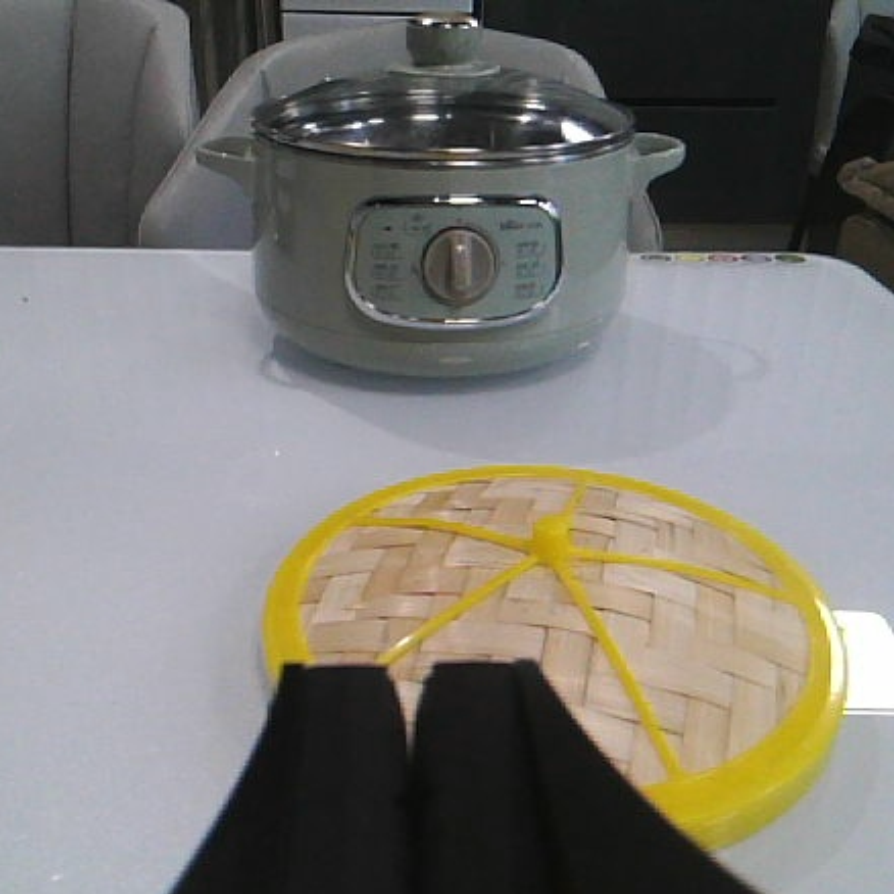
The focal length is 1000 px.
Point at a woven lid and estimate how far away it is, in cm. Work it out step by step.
Pixel: (680, 633)
Edge pixels: (327, 521), (836, 727)
Size in pixels = sqrt((836 - 327)^2 + (727 - 521)^2) = 549 px
Real size ≈ 21.4 cm
Depth = focal length * real size / size in pixels = 1000 * 21.4 / 549 = 39.0 cm
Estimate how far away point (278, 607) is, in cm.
38.8
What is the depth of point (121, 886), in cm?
29.9
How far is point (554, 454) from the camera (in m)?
0.545
